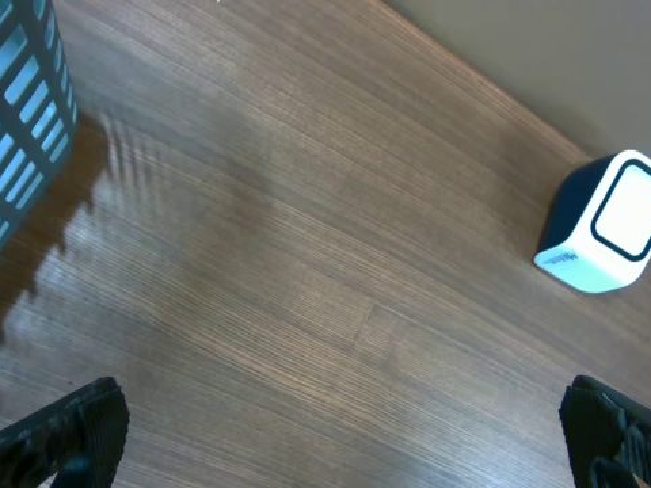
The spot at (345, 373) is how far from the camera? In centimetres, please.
The camera sees the spot at (345, 373) at a depth of 37.3 centimetres.
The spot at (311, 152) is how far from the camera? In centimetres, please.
The camera sees the spot at (311, 152) at a depth of 40.1 centimetres.
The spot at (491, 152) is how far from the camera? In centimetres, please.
The camera sees the spot at (491, 152) at a depth of 45.6 centimetres.
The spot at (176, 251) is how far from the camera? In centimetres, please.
The camera sees the spot at (176, 251) at a depth of 35.5 centimetres.
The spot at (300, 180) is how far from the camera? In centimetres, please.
The camera sees the spot at (300, 180) at a depth of 39.4 centimetres.
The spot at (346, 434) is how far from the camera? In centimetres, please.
The camera sees the spot at (346, 434) at a depth of 36.4 centimetres.
